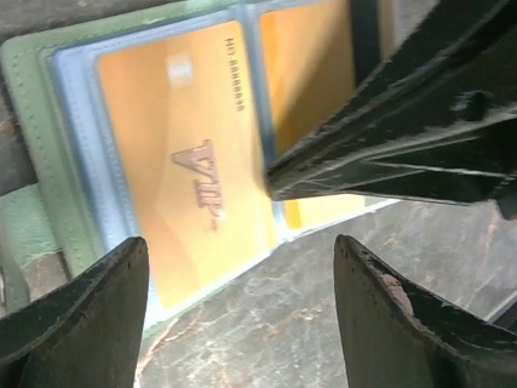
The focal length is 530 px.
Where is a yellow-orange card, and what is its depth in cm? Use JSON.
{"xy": [178, 93], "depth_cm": 16.4}
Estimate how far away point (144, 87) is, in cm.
15.6
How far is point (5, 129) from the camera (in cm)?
14.2
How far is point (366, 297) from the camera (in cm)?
10.6
